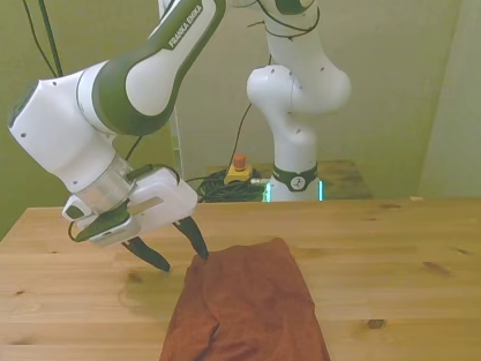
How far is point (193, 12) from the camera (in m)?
0.60
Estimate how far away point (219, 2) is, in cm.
63.3
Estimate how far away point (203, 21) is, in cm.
61.2
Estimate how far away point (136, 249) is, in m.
0.76
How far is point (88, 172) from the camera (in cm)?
60.9
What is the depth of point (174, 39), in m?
0.58
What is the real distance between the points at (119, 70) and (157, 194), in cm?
17.4
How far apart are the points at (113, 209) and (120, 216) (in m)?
0.03
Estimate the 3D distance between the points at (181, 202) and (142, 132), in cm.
11.8
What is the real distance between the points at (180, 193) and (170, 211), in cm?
3.5
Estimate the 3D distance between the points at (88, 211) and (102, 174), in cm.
7.3
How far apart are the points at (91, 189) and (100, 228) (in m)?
0.11
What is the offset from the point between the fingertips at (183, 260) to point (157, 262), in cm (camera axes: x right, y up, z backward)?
-4.6, -0.4, -0.4
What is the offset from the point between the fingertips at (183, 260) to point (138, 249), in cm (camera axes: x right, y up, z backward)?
-7.3, 1.8, 2.0
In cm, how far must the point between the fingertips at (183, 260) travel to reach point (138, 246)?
7.9
